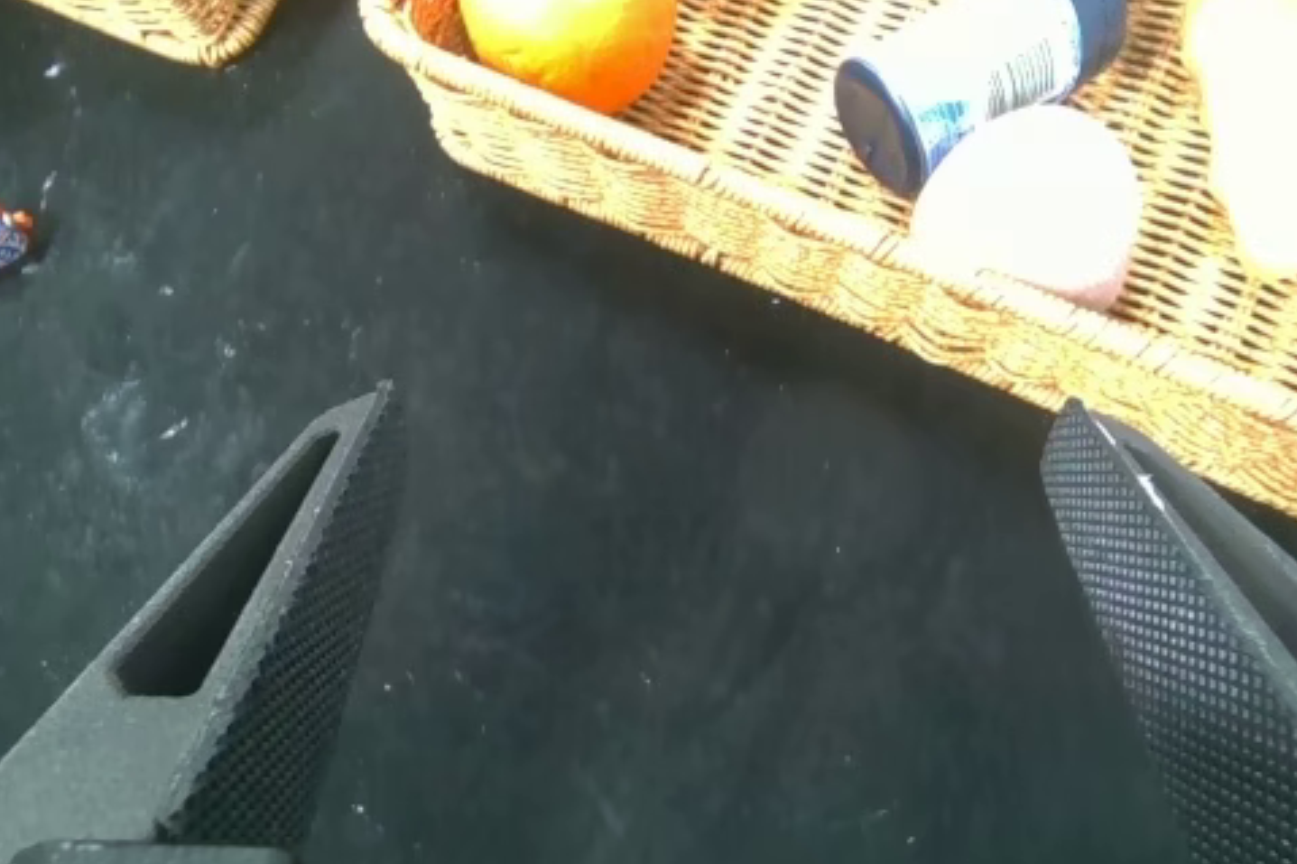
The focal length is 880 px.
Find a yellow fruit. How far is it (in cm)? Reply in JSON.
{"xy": [567, 25], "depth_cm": 27.1}
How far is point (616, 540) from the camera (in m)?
0.302
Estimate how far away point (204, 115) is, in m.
0.360
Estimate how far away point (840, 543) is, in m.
0.292
